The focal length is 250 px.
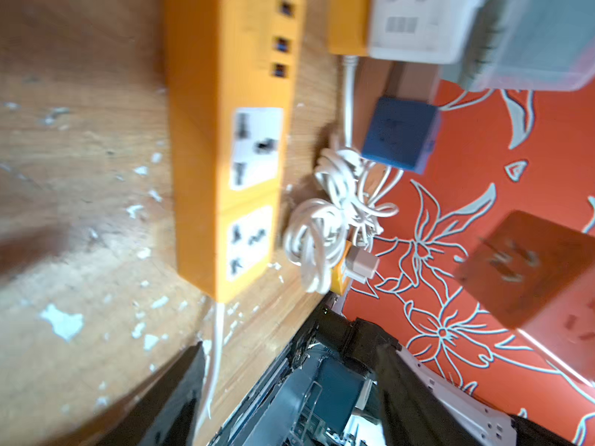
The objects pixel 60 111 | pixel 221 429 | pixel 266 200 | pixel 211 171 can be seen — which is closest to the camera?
pixel 60 111

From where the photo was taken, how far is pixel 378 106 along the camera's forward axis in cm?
25.3

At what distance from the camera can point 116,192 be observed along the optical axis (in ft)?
0.317

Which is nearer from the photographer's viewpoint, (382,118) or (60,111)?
(60,111)

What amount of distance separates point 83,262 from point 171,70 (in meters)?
0.080

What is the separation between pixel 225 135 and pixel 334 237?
203mm

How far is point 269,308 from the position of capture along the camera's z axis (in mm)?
277

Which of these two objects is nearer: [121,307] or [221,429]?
[121,307]

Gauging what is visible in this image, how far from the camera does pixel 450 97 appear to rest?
1.831 ft

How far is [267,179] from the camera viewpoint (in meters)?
0.133

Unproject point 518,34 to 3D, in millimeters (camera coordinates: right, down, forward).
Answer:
(216, -174, 249)

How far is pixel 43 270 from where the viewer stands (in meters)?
0.085

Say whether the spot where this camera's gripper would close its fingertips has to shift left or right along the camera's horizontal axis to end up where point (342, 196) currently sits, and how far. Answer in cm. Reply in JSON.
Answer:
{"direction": "right", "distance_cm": 5.0}

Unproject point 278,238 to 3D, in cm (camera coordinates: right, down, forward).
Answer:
(-1.8, 1.4, 23.9)

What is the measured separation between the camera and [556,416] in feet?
2.073

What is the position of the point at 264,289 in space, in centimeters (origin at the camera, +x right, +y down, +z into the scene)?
(-3.3, 6.2, 25.3)

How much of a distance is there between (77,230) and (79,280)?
2.1cm

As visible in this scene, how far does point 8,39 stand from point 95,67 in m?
0.020

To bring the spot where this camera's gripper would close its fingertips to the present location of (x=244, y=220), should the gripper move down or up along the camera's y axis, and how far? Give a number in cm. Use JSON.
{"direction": "up", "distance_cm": 4.9}

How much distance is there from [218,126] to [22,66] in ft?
0.180

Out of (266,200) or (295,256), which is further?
(295,256)

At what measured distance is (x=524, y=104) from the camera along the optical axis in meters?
0.504

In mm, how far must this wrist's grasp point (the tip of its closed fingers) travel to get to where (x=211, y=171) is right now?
77

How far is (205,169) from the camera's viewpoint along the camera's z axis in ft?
0.348

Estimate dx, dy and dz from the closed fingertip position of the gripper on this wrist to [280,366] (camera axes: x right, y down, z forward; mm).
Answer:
(-24, 171, 316)

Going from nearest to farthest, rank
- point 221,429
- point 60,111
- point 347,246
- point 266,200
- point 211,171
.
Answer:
point 60,111 < point 211,171 < point 266,200 < point 221,429 < point 347,246

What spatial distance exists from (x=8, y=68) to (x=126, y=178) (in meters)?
0.043
